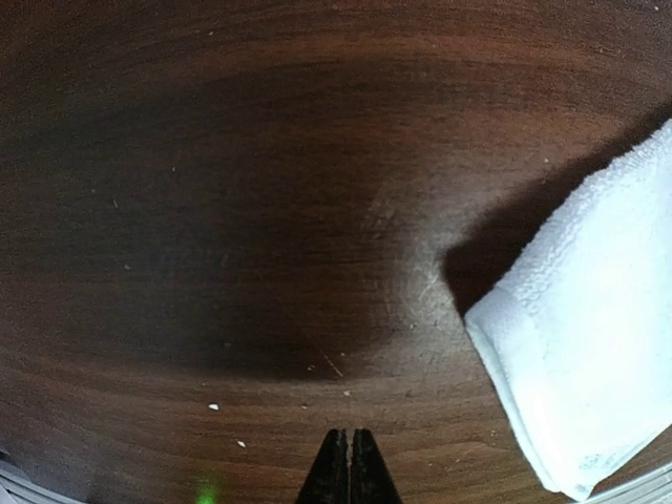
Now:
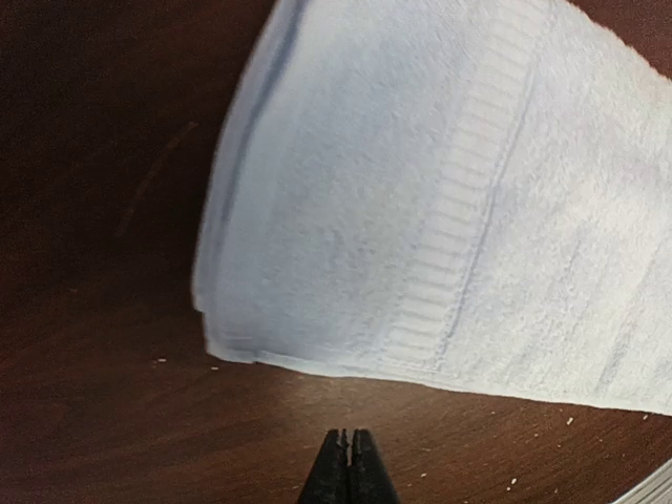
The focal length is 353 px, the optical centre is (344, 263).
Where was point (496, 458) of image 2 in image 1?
out of view
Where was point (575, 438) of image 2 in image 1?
out of view
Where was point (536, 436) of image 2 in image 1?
out of view
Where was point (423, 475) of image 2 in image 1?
out of view
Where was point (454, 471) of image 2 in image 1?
out of view
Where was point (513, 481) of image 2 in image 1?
out of view
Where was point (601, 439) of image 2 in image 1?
out of view
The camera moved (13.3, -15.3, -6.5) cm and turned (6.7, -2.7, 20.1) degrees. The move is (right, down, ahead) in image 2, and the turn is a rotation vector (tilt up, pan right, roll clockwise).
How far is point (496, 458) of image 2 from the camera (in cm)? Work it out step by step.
In image 1: out of view, so can't triangulate
Depth by eye ≈ 16.6 cm
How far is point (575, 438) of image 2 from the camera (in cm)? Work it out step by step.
In image 1: out of view, so can't triangulate
Depth by eye ≈ 17.1 cm
